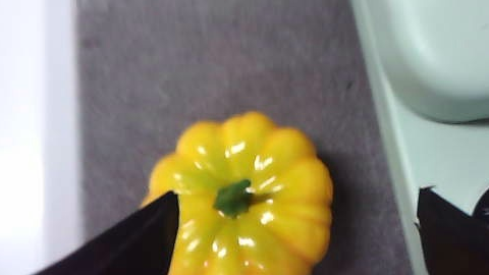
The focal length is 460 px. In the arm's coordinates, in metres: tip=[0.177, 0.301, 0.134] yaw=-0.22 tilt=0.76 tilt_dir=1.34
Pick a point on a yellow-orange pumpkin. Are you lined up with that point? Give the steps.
Yellow-orange pumpkin: pixel (243, 209)
Going straight down, the gripper lands at: (296, 228)
Offset right in the picture ≈ -0.021 m
Offset up in the picture ≈ 0.007 m
Picture right, in the arm's axes = (cos(yaw), sin(yaw)) = (cos(-0.22), sin(-0.22)) = (0.976, -0.218)
Picture up, in the arm's axes = (-sin(yaw), cos(yaw)) = (0.218, 0.976)
Move = offset right × picture right + offset up × picture up = -0.021 × (0.976, -0.218) + 0.007 × (0.218, 0.976) = (-0.019, 0.011) m
Target = tip + move = (0.177, 0.301) + (-0.019, 0.011) = (0.158, 0.312) m
Length of the move = √((-0.019)² + 0.011²) = 0.022 m
Lined up (within 0.02 m)? 0.022 ≥ 0.02, so no
